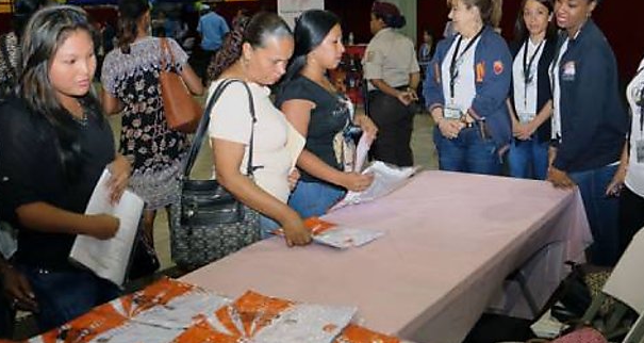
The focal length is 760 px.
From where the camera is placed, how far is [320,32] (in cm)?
264

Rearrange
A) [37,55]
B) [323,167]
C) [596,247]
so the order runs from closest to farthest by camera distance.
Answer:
[37,55] → [323,167] → [596,247]

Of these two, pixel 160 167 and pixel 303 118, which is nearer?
pixel 303 118

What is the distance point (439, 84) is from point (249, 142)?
1.77 meters

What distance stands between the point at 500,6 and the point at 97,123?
2.51 m

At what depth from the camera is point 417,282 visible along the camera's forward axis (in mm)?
1960

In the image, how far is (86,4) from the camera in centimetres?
1346

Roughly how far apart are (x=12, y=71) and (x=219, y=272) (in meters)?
1.58

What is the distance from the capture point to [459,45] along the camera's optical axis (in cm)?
364

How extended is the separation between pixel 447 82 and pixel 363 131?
3.03ft

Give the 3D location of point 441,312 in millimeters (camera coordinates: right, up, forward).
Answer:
(294, -348, 1878)

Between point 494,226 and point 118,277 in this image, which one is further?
point 494,226

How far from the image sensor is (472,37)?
3.60m

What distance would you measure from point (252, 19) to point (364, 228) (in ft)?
2.45

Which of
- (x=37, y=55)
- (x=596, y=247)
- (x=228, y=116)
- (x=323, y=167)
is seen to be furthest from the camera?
(x=596, y=247)

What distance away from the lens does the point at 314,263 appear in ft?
6.88

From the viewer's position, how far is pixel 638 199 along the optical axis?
2.74 m

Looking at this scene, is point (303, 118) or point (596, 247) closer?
point (303, 118)

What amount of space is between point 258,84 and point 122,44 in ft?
4.51

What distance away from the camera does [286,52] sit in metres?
2.37

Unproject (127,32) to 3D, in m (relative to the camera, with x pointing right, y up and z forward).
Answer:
(-0.90, 0.64, 3.55)

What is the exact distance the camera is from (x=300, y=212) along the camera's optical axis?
2.83 metres

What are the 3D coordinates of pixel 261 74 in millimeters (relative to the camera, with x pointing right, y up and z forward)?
(-188, 302, 2369)
